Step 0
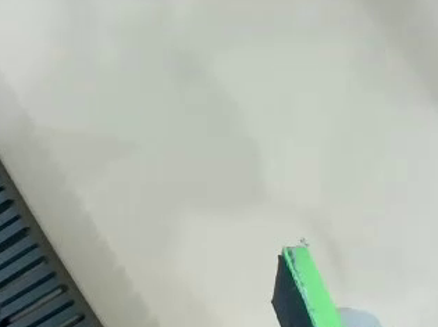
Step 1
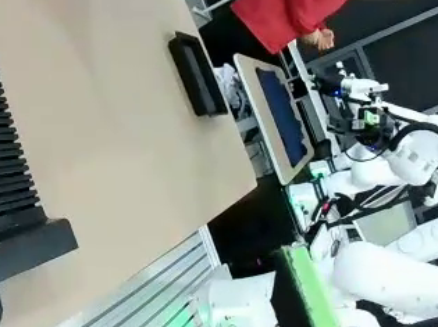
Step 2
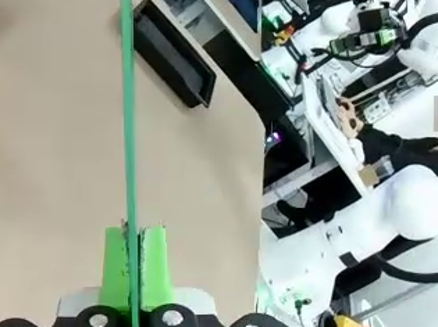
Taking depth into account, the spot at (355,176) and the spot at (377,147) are 51 cm apart.
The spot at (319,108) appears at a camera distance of 220 cm.
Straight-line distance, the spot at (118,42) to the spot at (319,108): 161 cm.
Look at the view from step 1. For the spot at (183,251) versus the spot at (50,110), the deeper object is the spot at (183,251).
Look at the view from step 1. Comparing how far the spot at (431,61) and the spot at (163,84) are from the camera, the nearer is the spot at (163,84).
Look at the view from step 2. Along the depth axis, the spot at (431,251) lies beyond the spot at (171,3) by 129 cm.
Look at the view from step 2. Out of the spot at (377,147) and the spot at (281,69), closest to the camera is the spot at (281,69).
